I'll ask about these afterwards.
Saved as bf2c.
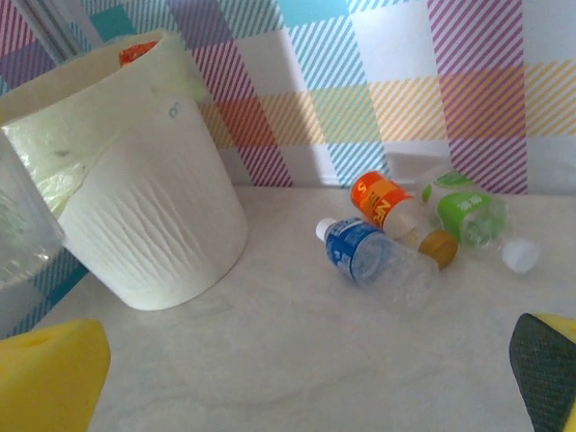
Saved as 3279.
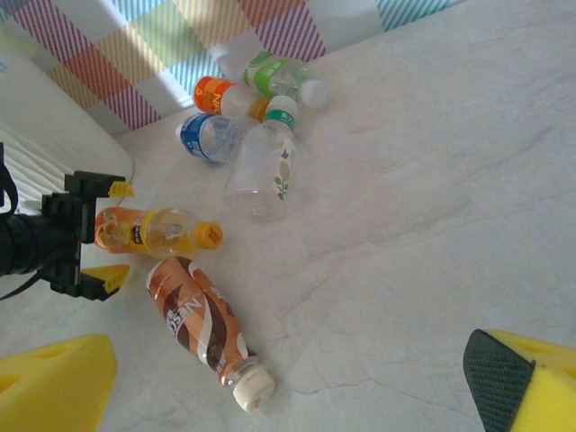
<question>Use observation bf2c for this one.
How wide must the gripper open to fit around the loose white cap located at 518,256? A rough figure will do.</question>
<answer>Around 4 cm</answer>
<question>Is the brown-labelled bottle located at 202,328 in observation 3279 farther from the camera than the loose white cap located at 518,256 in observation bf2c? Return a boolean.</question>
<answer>False</answer>
